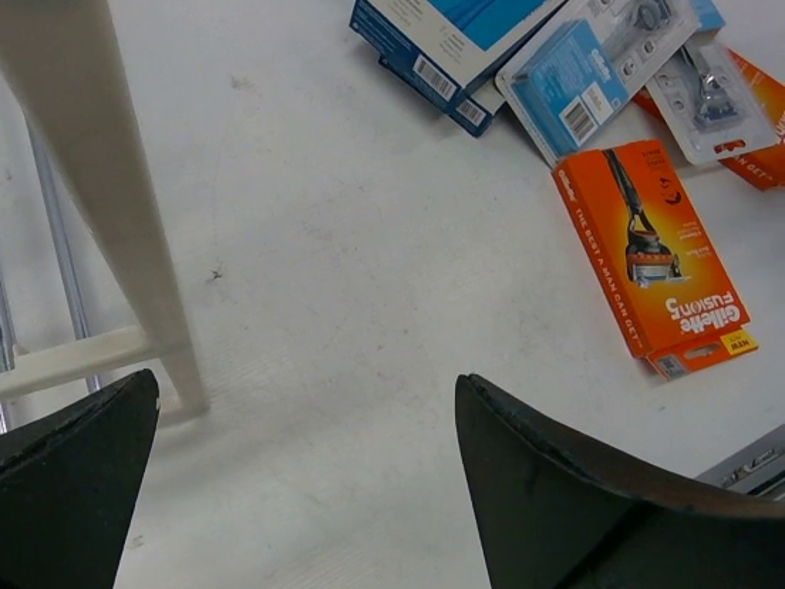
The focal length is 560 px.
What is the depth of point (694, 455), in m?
0.434
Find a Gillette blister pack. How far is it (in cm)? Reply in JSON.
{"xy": [622, 27], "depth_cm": 47.3}
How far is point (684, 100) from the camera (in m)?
0.503
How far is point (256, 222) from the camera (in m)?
0.431
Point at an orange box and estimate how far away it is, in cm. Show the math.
Position in the image: (681, 316)
Opposite edges: (608, 150), (704, 367)
Apparent size = √((704 - 608)² + (367 - 150)²) = 237 px
Actual size ≈ 19.4 cm
Distance = focal length · actual size / apparent size = 560 · 19.4 / 237 = 45.8 cm
